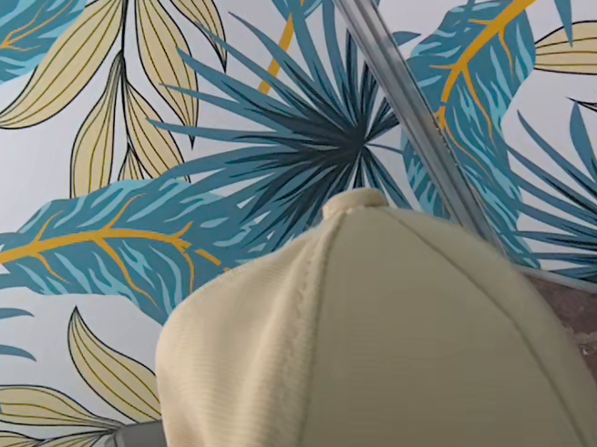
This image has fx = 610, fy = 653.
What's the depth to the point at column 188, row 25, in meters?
0.785m
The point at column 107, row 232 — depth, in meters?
0.773m
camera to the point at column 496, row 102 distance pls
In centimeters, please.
78.0cm
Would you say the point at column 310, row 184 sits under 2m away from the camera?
yes
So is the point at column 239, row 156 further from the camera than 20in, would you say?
yes
